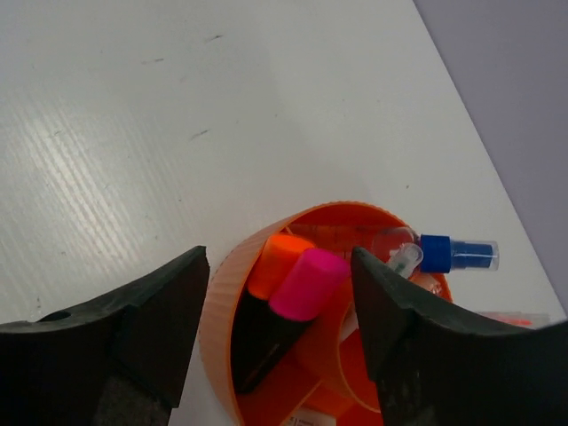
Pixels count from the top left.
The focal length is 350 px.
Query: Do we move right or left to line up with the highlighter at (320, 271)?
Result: Easy: right.
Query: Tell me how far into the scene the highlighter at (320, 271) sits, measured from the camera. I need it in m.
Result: Roughly 0.152 metres from the viewpoint.
